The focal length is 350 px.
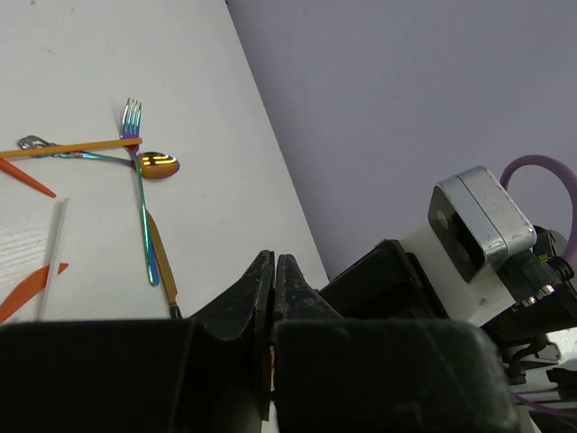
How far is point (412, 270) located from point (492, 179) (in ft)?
0.19

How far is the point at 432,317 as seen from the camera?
0.17 metres

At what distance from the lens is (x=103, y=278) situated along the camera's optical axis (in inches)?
12.66

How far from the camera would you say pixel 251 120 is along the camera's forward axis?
2.234 feet

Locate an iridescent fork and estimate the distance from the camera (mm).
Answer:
(151, 262), 373 mm

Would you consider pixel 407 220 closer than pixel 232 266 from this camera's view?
No

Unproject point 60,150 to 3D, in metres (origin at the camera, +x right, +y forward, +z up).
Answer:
(-0.207, 0.314, 0.064)

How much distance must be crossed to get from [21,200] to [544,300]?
37.1 centimetres

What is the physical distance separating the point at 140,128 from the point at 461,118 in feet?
1.88

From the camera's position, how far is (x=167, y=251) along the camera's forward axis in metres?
0.40

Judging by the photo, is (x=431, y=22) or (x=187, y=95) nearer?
(x=187, y=95)

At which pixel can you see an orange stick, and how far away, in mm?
(73, 147), 326 mm

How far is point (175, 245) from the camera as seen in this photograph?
0.41 meters

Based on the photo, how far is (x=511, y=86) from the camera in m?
0.63

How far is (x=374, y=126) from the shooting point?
740 millimetres

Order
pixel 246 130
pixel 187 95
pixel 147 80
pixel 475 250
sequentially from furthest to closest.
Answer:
pixel 246 130
pixel 187 95
pixel 147 80
pixel 475 250

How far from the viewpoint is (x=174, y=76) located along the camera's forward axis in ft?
1.68

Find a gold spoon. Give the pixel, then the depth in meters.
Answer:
(158,164), 0.402 meters

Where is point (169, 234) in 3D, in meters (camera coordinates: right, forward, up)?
(-0.142, 0.409, -0.015)

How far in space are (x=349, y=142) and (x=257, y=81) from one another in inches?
10.43
